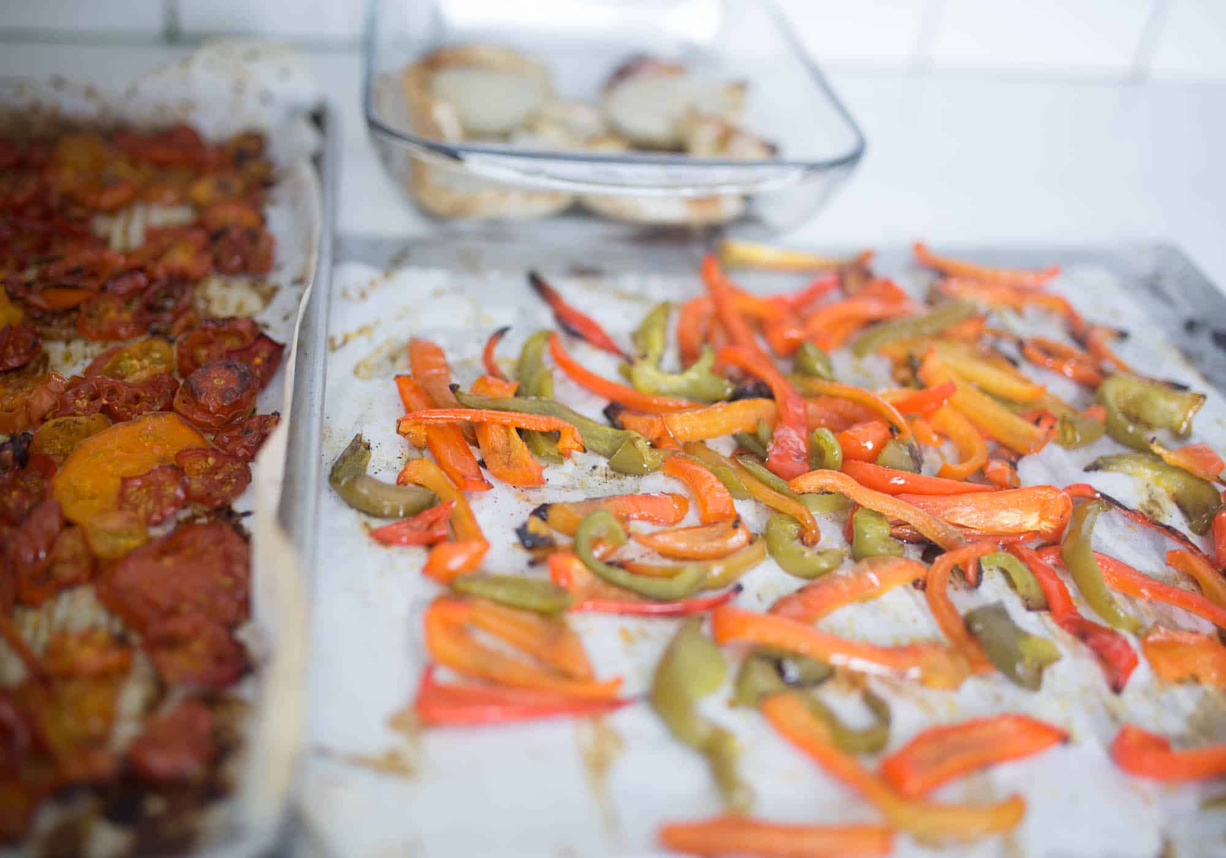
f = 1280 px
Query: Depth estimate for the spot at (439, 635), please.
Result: Around 41.4 cm
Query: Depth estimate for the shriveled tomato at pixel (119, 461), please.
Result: Around 45.7 cm
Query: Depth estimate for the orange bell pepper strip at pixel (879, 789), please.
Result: Around 38.7 cm
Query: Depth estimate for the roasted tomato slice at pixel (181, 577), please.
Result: Around 41.6 cm
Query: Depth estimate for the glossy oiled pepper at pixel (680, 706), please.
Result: Around 40.1 cm
